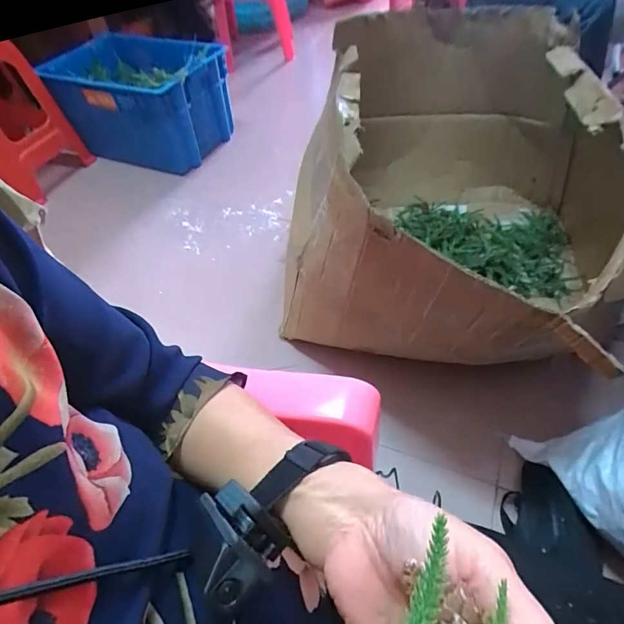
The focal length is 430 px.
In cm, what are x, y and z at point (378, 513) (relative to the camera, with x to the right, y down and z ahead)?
(3.2, 9.8, 20.7)

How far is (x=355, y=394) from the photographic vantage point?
400 millimetres

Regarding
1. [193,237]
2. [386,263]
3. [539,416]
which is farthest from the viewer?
[193,237]

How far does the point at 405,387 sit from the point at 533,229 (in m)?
0.574

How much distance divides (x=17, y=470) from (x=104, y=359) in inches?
3.82

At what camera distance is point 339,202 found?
0.656 meters

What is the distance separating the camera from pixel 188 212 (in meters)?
1.340

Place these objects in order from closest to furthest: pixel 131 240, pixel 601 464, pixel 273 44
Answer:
pixel 601 464
pixel 131 240
pixel 273 44

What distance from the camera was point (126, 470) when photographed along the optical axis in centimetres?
24.4

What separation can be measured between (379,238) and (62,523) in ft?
1.622

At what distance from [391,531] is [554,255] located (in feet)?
3.770

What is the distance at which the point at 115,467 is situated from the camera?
0.239 metres

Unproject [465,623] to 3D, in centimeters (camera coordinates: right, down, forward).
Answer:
(5.2, 10.6, 14.5)

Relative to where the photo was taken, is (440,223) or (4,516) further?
(440,223)

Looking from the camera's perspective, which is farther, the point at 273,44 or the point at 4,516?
the point at 273,44

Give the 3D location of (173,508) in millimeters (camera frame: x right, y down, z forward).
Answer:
(-90, 128, 277)

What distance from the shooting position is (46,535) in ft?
0.621

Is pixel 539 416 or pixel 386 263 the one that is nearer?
pixel 386 263

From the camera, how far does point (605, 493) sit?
66.3cm

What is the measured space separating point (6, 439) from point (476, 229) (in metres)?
1.204

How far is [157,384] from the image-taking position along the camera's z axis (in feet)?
1.031

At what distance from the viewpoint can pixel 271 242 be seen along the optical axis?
122.0cm

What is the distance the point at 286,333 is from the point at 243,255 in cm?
40.9
